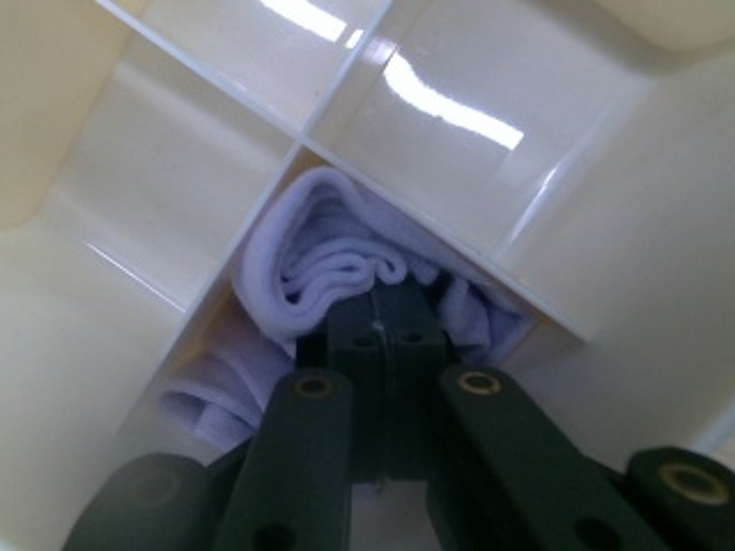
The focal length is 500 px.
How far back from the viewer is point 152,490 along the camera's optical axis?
0.170ft

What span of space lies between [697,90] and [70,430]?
13.6 cm

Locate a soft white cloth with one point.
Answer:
(329, 269)

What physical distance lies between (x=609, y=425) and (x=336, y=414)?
0.035 metres

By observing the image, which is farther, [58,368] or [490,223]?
[490,223]

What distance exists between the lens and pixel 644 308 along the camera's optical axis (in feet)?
0.262

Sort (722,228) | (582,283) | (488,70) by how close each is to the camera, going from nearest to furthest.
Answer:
(722,228), (582,283), (488,70)

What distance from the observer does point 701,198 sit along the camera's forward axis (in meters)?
0.084

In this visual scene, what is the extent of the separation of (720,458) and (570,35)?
4.67 inches

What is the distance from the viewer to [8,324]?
0.307 feet

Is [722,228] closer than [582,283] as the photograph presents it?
Yes

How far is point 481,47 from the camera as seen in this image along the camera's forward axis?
12.1 centimetres

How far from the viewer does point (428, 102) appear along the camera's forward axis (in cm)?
12.4

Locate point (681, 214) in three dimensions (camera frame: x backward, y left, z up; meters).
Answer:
(-0.086, -0.051, 0.010)

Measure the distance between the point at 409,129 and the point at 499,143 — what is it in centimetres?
2.2

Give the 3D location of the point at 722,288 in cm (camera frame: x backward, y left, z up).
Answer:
(-6.9, -4.6, -0.2)

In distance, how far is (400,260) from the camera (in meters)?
0.096

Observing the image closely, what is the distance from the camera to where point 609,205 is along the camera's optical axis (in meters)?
0.110
